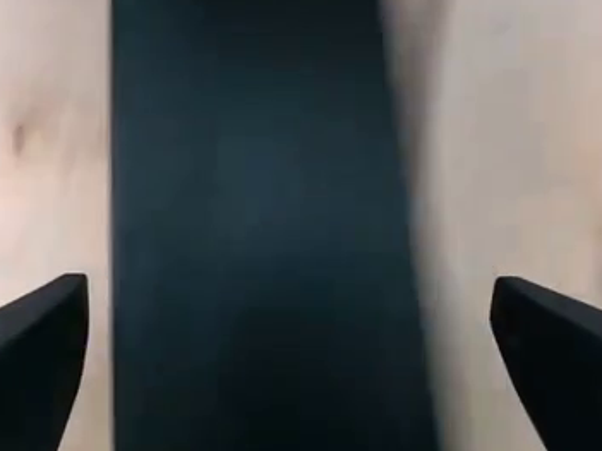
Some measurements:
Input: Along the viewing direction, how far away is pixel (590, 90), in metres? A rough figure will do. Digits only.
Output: 0.15
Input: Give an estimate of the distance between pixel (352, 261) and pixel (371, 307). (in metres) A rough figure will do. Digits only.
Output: 0.01
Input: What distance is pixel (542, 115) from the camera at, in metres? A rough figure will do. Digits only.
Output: 0.15
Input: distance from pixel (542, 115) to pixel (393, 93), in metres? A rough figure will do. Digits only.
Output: 0.04
